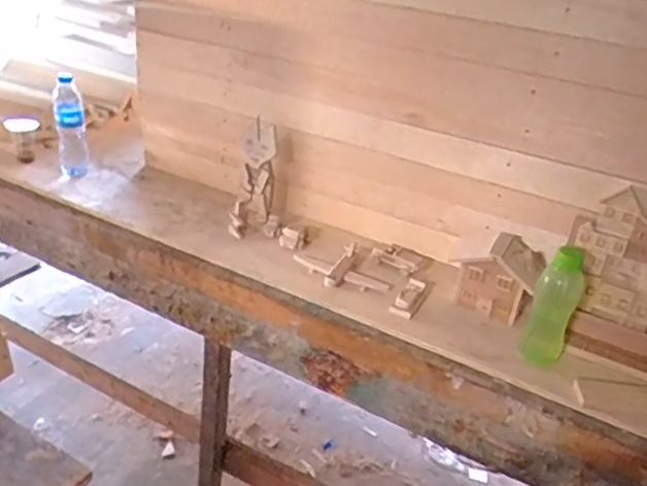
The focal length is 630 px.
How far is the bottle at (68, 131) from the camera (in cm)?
147.1
